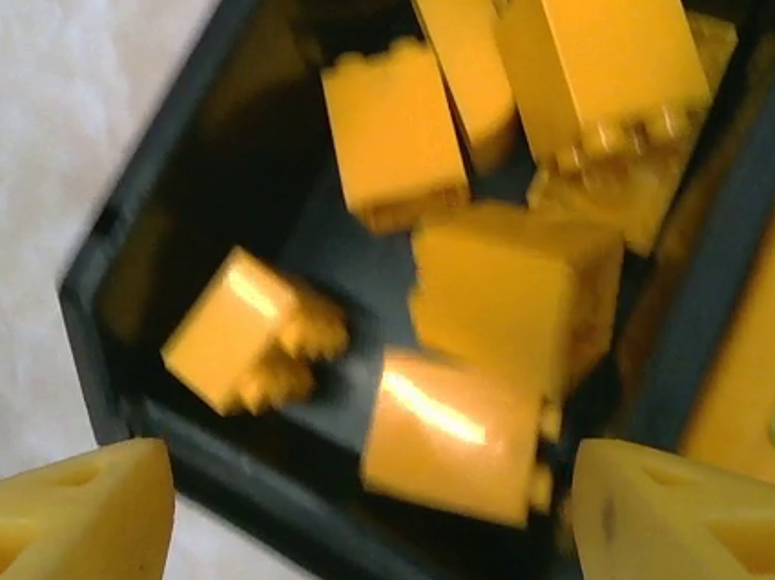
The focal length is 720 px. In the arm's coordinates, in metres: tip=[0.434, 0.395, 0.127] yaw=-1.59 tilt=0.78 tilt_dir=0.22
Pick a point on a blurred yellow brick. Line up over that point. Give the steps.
Blurred yellow brick: pixel (456, 435)
Where the gripper would land: (446, 453)
Gap right in the picture ≈ 0.002 m
Gap up in the picture ≈ 0.004 m
Picture right, in the arm's axes = (cos(yaw), sin(yaw)) = (cos(-1.59), sin(-1.59)) = (-0.019, -1.000)
Picture up, in the arm's axes = (-sin(yaw), cos(yaw)) = (1.000, -0.019)
Move = gap right * picture right + gap up * picture up = 0.002 * (-0.019, -1.000) + 0.004 * (1.000, -0.019) = (0.004, -0.002) m
New position = tip + move = (0.434, 0.395) + (0.004, -0.002) = (0.438, 0.393) m
Length of the move = sqrt(0.004^2 + (-0.002)^2) = 0.004 m
Lined up to begin with (within 0.02 m)? 0.004 < 0.02, so yes
